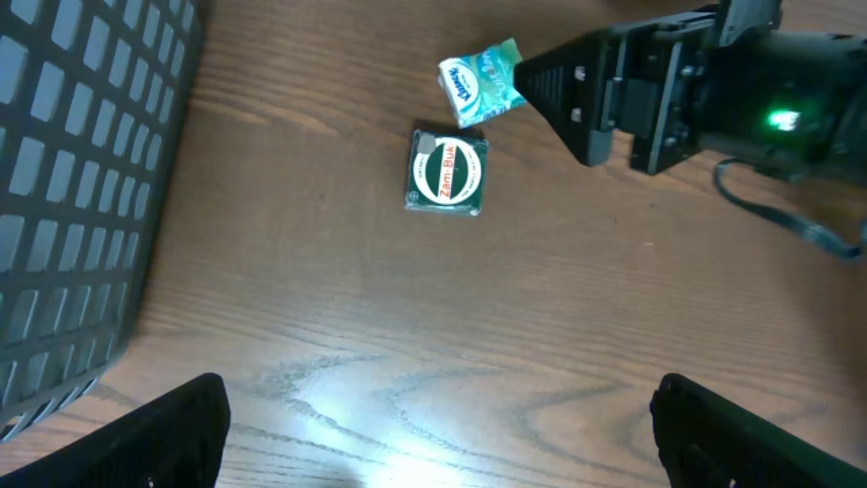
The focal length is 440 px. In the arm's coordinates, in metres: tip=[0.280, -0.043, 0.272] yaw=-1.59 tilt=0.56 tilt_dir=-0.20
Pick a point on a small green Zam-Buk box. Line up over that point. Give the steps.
Small green Zam-Buk box: pixel (447, 156)
Where the gripper would land: (398, 315)
Offset right in the picture ~ 0.036 m
Offset up in the picture ~ 0.132 m
Picture right, in the arm's axes = (cos(yaw), sin(yaw)) = (cos(-1.59), sin(-1.59)) = (-0.019, -1.000)
Picture up, in the arm's axes = (-sin(yaw), cos(yaw)) = (1.000, -0.019)
Move = offset right * picture right + offset up * picture up = 0.036 * (-0.019, -1.000) + 0.132 * (1.000, -0.019) = (0.131, -0.039) m
New position = tip + move = (0.280, -0.043) + (0.131, -0.039) = (0.411, -0.082) m
Length of the move = sqrt(0.131**2 + (-0.039)**2) = 0.137 m
Already lined up (within 0.02 m)? 0.137 >= 0.02, so no
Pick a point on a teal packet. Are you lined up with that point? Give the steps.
Teal packet: pixel (477, 76)
Where the gripper would land: (398, 315)
Offset right in the picture ~ 0.058 m
Offset up in the picture ~ 0.196 m
Picture right, in the arm's axes = (cos(yaw), sin(yaw)) = (cos(-1.59), sin(-1.59)) = (-0.019, -1.000)
Picture up, in the arm's axes = (-sin(yaw), cos(yaw)) = (1.000, -0.019)
Move = offset right * picture right + offset up * picture up = 0.058 * (-0.019, -1.000) + 0.196 * (1.000, -0.019) = (0.195, -0.062) m
New position = tip + move = (0.280, -0.043) + (0.195, -0.062) = (0.475, -0.105) m
Length of the move = sqrt(0.195**2 + (-0.062)**2) = 0.205 m
Lined up (within 0.02 m)? 0.205 >= 0.02, so no
